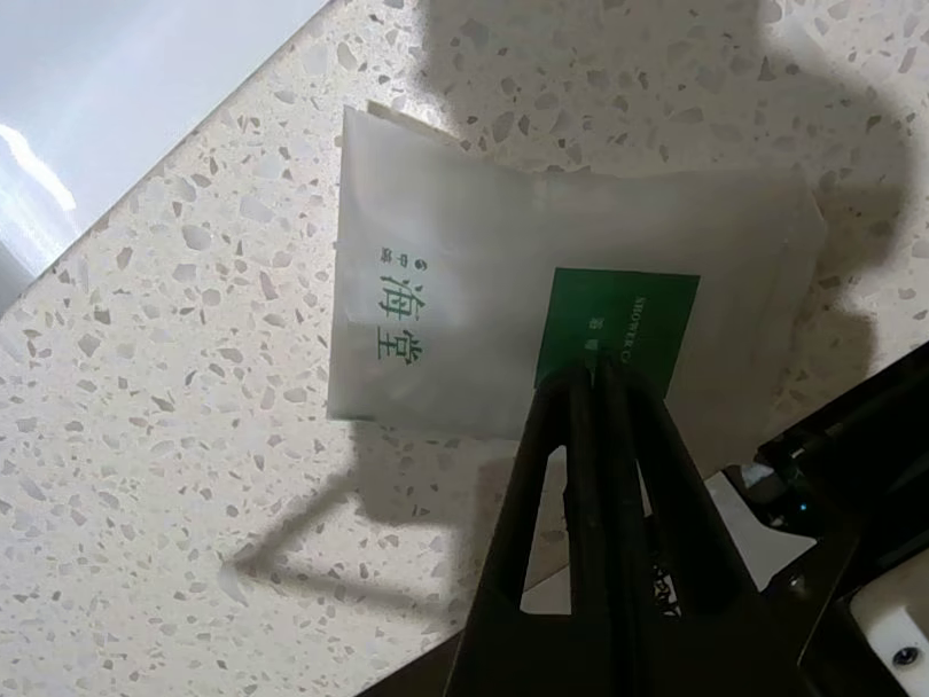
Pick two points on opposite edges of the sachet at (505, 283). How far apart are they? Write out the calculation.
Real size: about 9.4 cm
Opposite edges: (335, 259), (794, 324)
Size in pixels = sqrt((794 - 335)^2 + (324 - 259)^2) = 464 px
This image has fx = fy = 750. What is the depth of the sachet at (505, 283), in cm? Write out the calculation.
Distance from the camera = focal length * real size / size in pixels = 750 * 9.4 / 464 = 15.2 cm
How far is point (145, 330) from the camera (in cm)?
16.6
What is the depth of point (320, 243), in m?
0.157
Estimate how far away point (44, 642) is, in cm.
20.2
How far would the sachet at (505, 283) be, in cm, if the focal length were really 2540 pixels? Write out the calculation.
Distance from the camera = focal length * real size / size in pixels = 2540 * 9.4 / 464 = 51.5 cm
